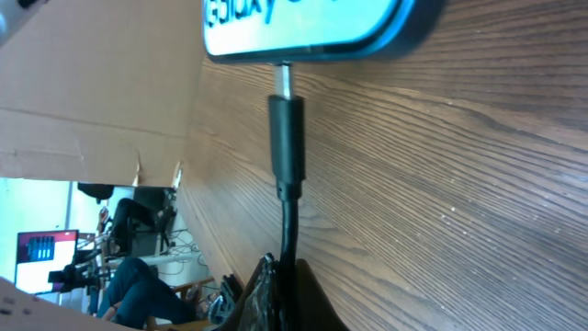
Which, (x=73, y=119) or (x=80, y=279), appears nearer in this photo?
(x=73, y=119)

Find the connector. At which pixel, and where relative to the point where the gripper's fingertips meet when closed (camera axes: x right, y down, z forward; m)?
(286, 138), offset (-0.001, -0.042, -0.013)

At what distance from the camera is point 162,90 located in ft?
2.45

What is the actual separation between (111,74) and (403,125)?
2.212 ft

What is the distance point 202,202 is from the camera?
0.69m

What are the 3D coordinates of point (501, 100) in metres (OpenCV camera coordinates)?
(0.155, -0.047, 0.218)

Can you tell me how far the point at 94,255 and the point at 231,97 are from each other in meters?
2.37

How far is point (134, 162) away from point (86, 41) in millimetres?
293

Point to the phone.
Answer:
[303,22]

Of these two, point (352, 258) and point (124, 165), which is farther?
point (124, 165)

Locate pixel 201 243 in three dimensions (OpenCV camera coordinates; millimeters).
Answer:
(-204, 180, 675)

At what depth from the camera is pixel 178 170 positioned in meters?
0.84

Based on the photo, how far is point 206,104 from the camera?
727 millimetres

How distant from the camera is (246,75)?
56.2cm

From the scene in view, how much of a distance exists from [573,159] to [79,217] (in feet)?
12.66

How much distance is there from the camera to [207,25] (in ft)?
0.29

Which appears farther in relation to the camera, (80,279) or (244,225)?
(80,279)

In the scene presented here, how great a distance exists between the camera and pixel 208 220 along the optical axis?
0.66 metres

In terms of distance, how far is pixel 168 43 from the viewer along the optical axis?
2.359 feet
